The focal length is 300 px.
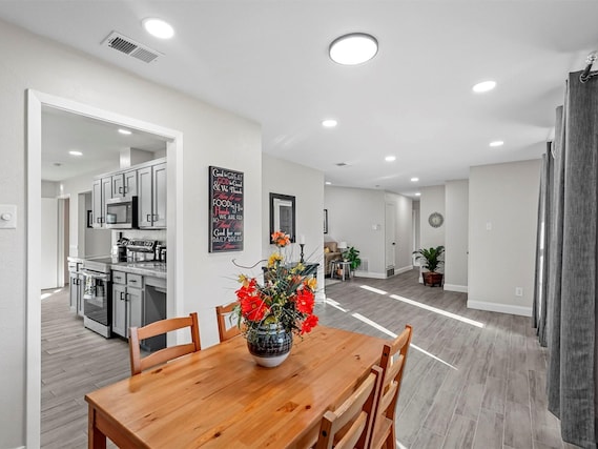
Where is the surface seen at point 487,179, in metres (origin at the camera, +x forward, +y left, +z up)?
(5.06, -3.18, 0.76)

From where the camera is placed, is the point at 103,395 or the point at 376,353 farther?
the point at 376,353

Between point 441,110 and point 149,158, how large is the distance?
4.08 m

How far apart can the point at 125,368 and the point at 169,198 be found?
5.95ft

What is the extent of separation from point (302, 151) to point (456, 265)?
454 centimetres

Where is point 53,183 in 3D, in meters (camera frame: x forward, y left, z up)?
(7.30, 5.91, 0.98)

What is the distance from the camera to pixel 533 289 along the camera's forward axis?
14.2ft

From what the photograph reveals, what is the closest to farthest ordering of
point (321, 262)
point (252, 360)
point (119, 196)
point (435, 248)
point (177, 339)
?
point (252, 360) < point (177, 339) < point (119, 196) < point (321, 262) < point (435, 248)

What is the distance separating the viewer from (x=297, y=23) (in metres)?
1.67

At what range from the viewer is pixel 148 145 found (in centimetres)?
433

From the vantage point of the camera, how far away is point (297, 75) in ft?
7.36

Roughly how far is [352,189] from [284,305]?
7.50 metres

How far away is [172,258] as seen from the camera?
2498 millimetres

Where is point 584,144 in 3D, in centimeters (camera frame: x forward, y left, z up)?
(181, -173, 48)

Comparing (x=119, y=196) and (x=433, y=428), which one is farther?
(x=119, y=196)

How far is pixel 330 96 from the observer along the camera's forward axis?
8.51 feet

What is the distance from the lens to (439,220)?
7.69m

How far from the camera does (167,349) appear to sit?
1600mm

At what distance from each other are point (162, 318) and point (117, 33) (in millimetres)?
2818

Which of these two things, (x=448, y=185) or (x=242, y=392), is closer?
(x=242, y=392)

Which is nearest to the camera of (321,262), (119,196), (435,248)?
(119,196)

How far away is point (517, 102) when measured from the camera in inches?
106

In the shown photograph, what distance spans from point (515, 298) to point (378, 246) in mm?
3717
